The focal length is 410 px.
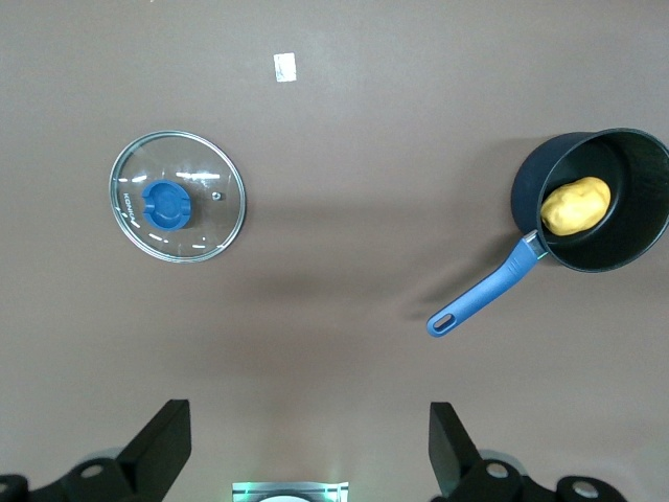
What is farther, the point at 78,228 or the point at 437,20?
the point at 78,228

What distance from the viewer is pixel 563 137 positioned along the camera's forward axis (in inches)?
19.52

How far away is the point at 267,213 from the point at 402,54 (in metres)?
0.258

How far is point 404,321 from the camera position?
0.593 meters

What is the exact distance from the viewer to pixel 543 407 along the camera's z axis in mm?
652

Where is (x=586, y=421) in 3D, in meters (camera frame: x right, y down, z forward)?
(0.413, 0.276, 0.666)

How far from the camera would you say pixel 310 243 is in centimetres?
55.0

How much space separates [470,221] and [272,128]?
0.289m

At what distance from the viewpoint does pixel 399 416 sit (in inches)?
25.41

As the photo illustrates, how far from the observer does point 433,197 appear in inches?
21.21

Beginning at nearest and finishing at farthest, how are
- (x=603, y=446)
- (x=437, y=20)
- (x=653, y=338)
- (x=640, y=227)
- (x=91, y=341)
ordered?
(x=437, y=20) < (x=640, y=227) < (x=91, y=341) < (x=653, y=338) < (x=603, y=446)

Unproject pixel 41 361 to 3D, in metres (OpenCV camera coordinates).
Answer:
(-0.432, 0.154, 0.585)

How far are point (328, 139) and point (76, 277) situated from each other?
39.0cm

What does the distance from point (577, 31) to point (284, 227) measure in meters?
0.433

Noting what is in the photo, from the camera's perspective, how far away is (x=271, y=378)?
2.008 ft

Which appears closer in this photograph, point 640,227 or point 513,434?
point 640,227

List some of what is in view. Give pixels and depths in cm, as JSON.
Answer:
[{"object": "small white tag", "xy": [285, 68], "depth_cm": 48.3}, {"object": "lid", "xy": [213, 226], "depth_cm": 53.3}]

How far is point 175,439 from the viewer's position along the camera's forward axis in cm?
13.7
